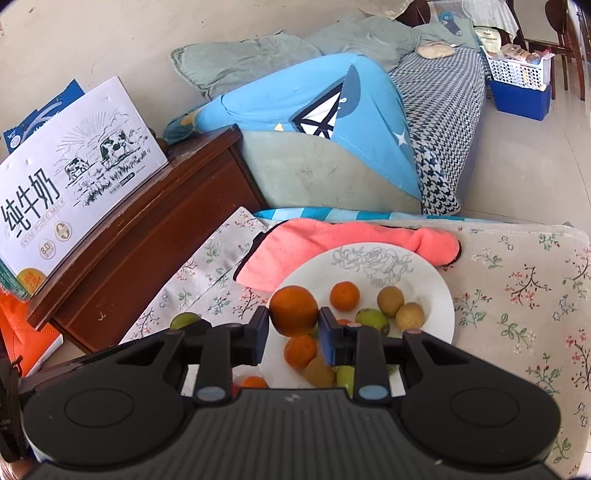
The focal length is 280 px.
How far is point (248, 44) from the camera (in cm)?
77.0
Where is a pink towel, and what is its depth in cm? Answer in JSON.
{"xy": [288, 245], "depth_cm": 37.9}
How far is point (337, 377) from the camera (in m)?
0.215
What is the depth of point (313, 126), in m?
0.370
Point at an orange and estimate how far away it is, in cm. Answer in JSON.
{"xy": [343, 294], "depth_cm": 27.2}
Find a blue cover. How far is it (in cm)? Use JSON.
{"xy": [341, 97], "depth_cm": 31.2}
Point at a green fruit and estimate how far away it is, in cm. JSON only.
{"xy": [370, 317], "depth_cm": 23.9}
